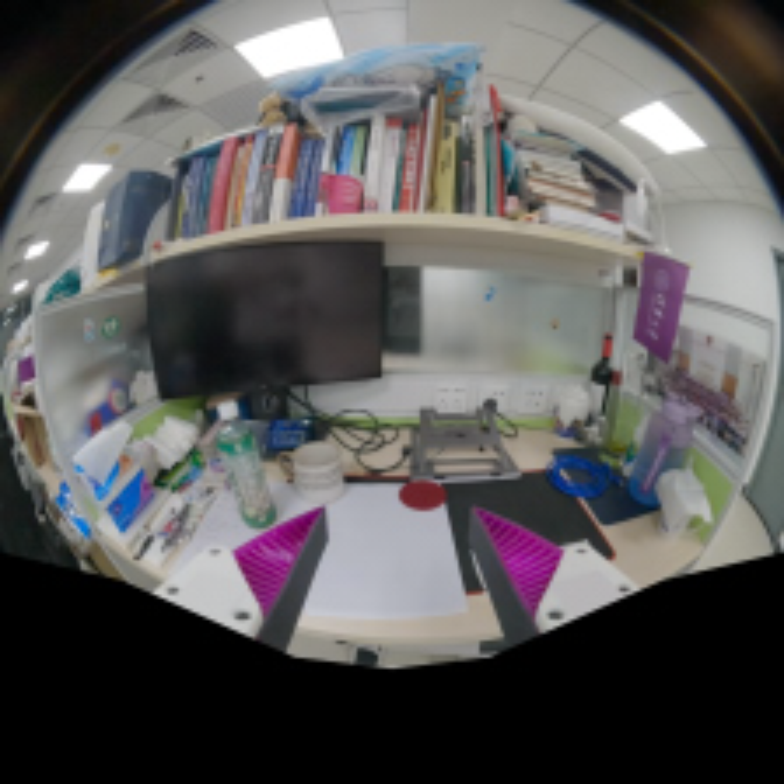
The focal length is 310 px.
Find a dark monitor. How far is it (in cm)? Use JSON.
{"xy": [225, 320], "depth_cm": 57.5}
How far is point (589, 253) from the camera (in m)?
0.491
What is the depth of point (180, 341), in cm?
55.4
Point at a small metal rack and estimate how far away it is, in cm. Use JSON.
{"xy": [435, 435], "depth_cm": 68.3}
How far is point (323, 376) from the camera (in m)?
0.685
